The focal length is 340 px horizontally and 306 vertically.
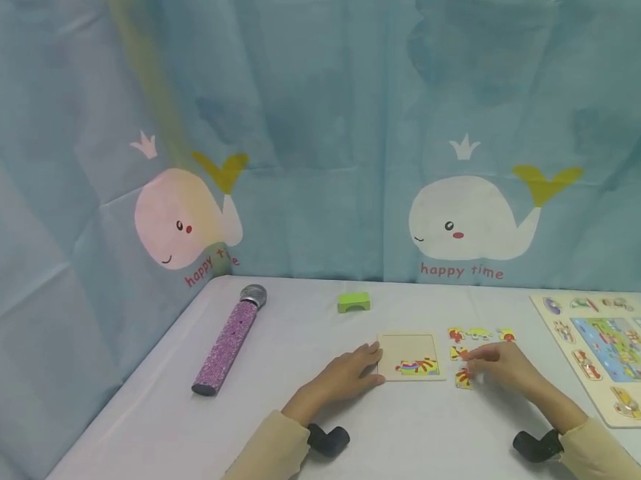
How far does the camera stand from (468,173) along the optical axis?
0.572 m

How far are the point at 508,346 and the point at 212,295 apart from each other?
0.586m

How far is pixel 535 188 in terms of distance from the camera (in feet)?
1.809

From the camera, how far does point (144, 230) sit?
2.109ft

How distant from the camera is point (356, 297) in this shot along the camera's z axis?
26.82 inches

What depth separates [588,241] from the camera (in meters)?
0.595

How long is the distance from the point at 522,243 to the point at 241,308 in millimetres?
563

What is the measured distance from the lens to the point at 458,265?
694 mm

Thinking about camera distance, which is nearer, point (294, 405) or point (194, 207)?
point (294, 405)

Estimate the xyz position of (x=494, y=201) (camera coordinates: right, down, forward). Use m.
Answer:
(0.327, -0.081, 0.590)

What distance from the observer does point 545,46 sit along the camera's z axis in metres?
0.439

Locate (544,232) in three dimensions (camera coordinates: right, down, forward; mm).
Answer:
(438, -17, 597)

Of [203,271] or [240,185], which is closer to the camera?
[240,185]

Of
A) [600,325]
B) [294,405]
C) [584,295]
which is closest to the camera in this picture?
[294,405]

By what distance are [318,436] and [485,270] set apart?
483 mm

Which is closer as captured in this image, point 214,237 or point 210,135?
point 210,135

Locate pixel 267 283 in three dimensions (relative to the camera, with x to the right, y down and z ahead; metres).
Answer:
(-0.113, 0.109, 0.798)

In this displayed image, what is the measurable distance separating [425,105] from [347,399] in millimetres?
514

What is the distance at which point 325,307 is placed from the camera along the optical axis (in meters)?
0.696

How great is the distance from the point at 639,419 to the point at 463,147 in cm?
52.8

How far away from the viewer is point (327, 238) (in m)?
0.709

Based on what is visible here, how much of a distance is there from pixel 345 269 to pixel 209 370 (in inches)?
13.12

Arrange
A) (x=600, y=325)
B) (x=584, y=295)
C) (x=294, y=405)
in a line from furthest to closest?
(x=584, y=295)
(x=600, y=325)
(x=294, y=405)
